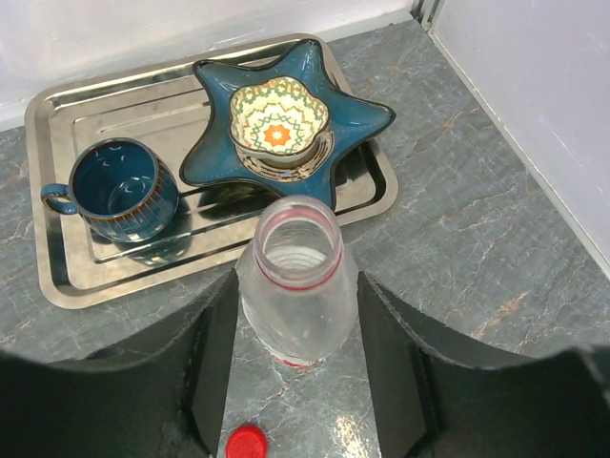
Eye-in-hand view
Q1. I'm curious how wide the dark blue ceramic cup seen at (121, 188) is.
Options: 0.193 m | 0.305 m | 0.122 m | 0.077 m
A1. 0.077 m

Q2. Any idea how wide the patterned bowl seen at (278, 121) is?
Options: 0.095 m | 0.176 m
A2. 0.095 m

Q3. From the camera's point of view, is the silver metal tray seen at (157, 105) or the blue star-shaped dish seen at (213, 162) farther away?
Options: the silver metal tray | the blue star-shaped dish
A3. the silver metal tray

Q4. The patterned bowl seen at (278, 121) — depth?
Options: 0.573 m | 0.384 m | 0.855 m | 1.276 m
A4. 0.384 m

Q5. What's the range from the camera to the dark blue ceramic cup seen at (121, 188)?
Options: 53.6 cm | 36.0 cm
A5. 36.0 cm

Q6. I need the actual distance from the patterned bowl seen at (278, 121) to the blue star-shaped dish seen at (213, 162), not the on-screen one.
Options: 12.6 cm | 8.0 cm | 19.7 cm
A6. 8.0 cm

